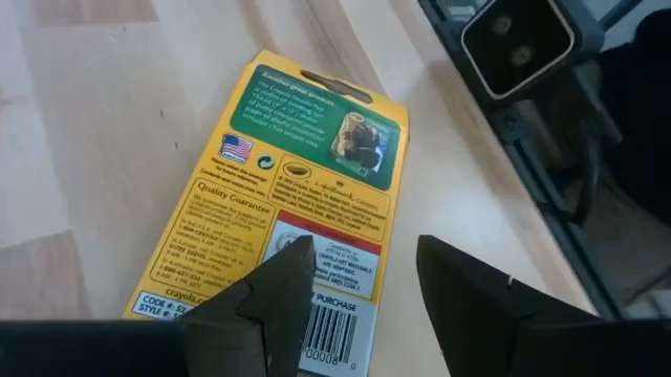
Q1. Alignment to the box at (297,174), two components please: lateral and vertical.
A1. Left by 0.023 m, up by 0.023 m

Q2. How far should the end effector advance along its axis to be level with the box?
A2. Approx. 0.009 m

